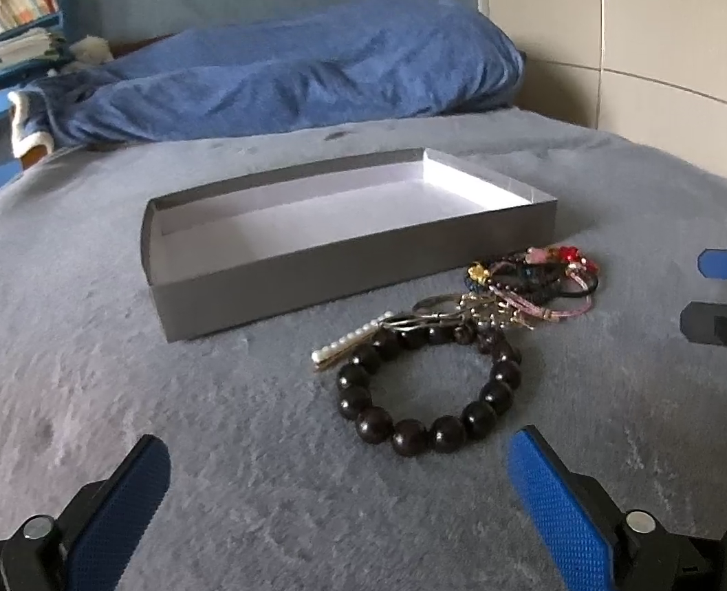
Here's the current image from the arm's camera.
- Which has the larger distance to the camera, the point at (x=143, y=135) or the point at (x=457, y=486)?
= point at (x=143, y=135)
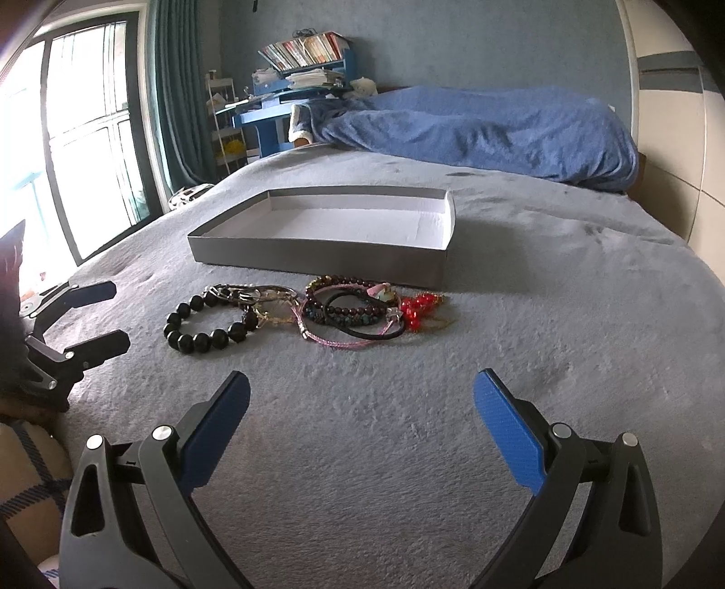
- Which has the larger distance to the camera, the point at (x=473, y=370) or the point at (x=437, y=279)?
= point at (x=437, y=279)
